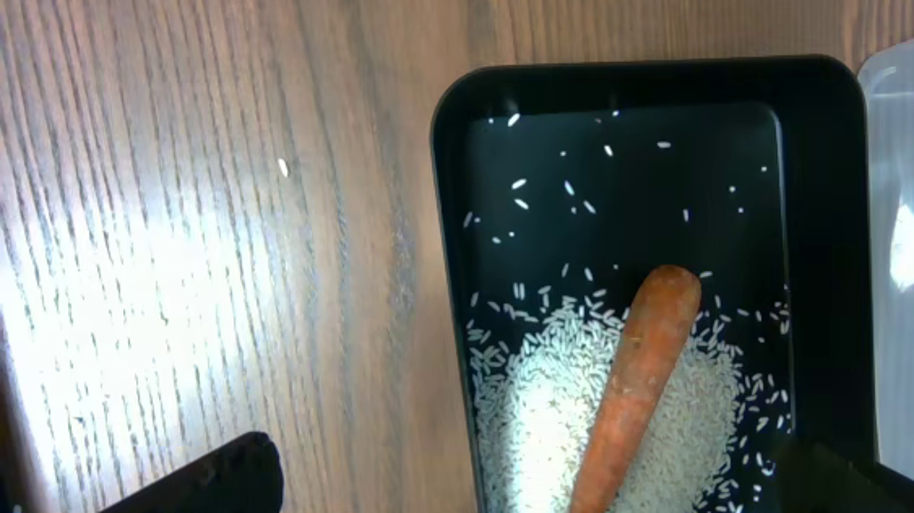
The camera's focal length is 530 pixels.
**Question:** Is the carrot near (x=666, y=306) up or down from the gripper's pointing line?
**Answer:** Down

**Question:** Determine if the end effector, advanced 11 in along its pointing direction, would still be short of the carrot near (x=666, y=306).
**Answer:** No

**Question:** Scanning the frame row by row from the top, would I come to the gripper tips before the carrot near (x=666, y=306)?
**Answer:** No

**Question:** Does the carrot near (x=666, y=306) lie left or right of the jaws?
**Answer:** Right

